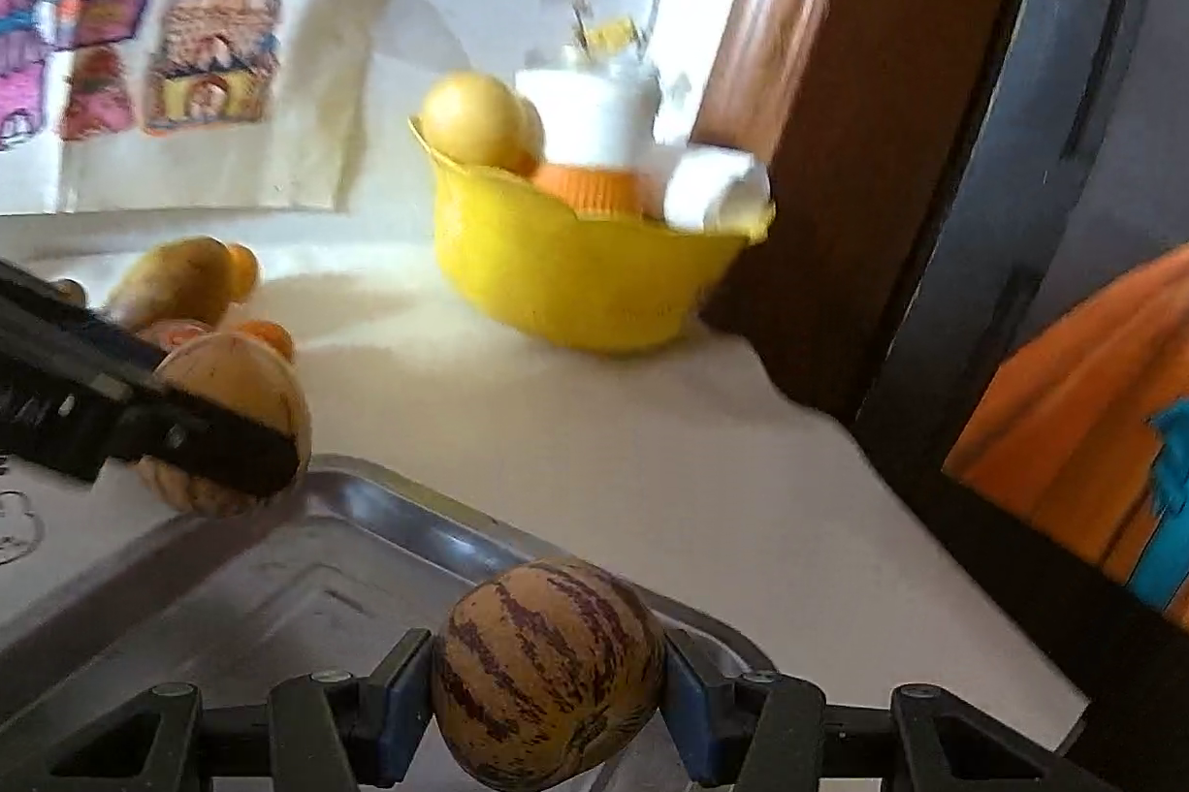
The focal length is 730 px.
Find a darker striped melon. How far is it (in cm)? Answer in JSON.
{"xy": [546, 673], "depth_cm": 11.8}
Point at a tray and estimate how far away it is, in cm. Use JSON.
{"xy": [228, 610], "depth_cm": 21.2}
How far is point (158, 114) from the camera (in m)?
0.349
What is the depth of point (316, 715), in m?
0.083
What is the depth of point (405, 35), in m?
0.401
